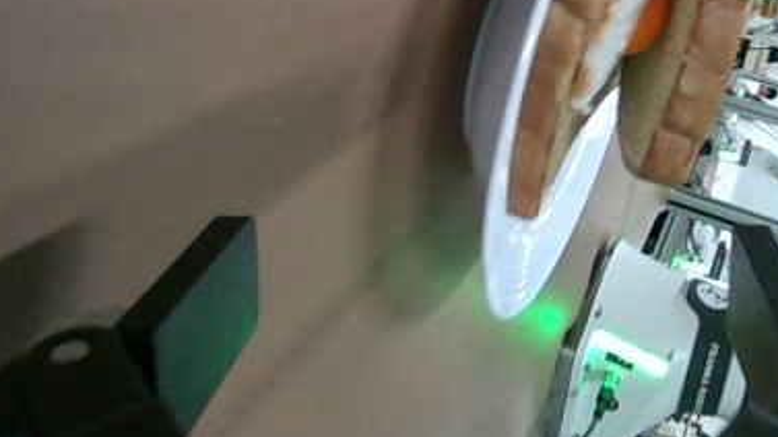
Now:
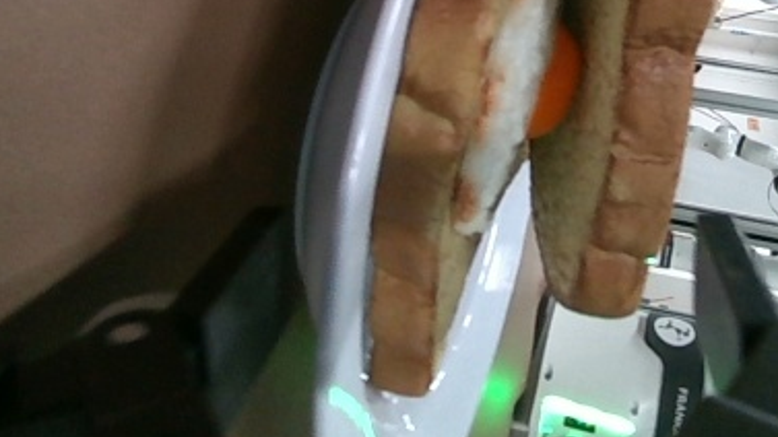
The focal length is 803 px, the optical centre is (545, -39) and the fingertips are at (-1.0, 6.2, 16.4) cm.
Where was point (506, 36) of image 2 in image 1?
out of view
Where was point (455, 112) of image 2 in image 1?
[586, 15]
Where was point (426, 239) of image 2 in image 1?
[553, 101]
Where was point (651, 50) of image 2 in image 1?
out of view
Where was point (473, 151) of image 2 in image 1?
[592, 47]
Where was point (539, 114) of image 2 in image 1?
[636, 36]
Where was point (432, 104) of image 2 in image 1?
[573, 8]
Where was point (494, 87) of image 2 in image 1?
[612, 5]
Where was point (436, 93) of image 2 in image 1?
[577, 1]
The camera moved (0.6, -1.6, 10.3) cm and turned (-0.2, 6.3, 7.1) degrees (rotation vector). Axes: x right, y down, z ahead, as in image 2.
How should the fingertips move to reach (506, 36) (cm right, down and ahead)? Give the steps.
Match in image 1: out of view, so can't triangulate
Estimated depth ≈ 18.9 cm
Right of the camera = (x − centre x) × depth / focal length = (506 − 545) × 18.9 / 803 = -0.9 cm
Down from the camera = (y − centre y) × depth / focal length = (36 − (-39)) × 18.9 / 803 = 1.8 cm
Offset = (right, down, depth) − fingertips = (-0.9, 1.8, 18.9) − (-1.0, 6.2, 16.4) = (0.1, -4.4, 2.5) cm
Would closing now pinch that exact spot? no
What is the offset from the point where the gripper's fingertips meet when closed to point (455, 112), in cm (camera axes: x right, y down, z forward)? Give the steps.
Match in image 1: (586, 15)
Lens distortion: small
Without the rotation = (586, 15) rotated by (0.2, -6.3, -7.1) degrees = (504, 12)
Disparity in y = 12 − 112 = -100 px
Pixels from centre = 12 − (-39) = 51 px
Depth = (focal length × move down − pixels from centre × move ahead) / disparity = (803 × (-1.6) − 51 × 10.3) / (-100) = (-1284.8 − 525.3) / (-100) = -1810.1 / (-100) = 18.1 cm
Right of the camera = (x − centre x) × depth / focal length = (455 − 545) × 18.1 / 803 = -2.0 cm
Down from the camera = (y − centre y) × depth / focal length = (112 − (-39)) × 18.1 / 803 = 3.4 cm
Offset = (right, down, depth) − fingertips = (-2.0, 3.4, 18.1) − (-1.0, 6.2, 16.4) = (-1.0, -2.8, 1.7) cm
Would closing now pinch that exact spot? no
